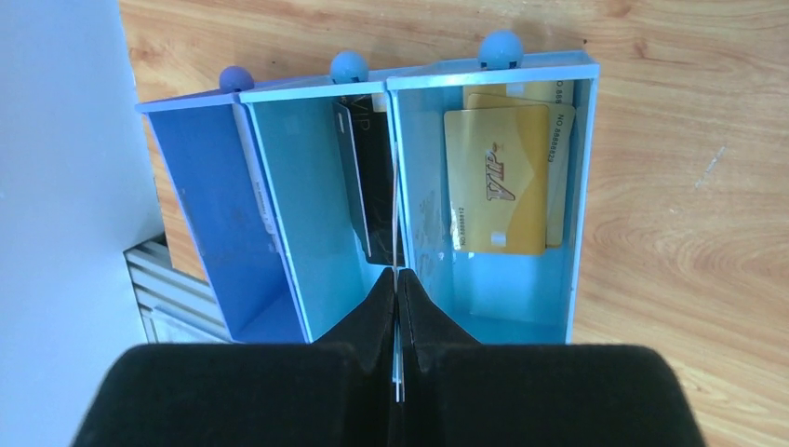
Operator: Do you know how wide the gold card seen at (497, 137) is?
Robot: About 5.4 cm
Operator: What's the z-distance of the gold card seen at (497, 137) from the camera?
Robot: About 21.5 cm
